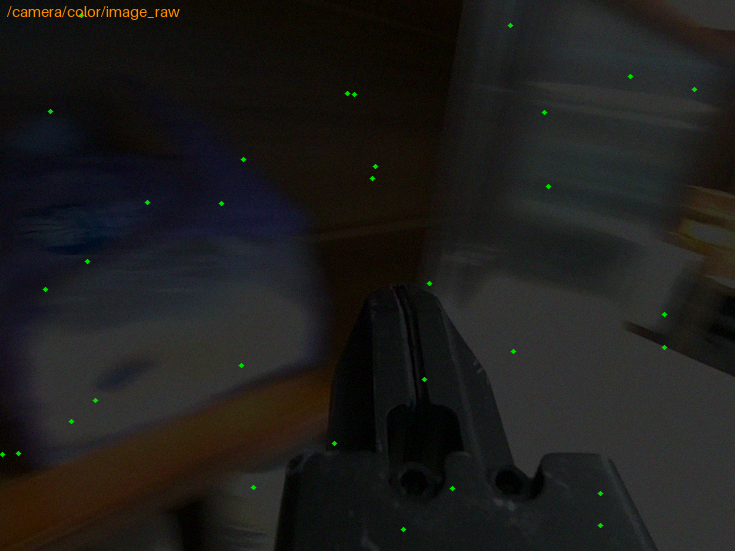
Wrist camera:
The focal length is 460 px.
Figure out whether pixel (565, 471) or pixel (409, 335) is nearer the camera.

pixel (565, 471)

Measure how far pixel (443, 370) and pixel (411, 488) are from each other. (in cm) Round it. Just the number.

2

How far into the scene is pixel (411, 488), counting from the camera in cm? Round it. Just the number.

6

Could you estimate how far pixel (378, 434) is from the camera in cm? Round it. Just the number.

6

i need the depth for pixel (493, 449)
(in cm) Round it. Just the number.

7

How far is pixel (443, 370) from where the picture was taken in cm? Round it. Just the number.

7

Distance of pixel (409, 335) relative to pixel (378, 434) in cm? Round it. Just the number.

2

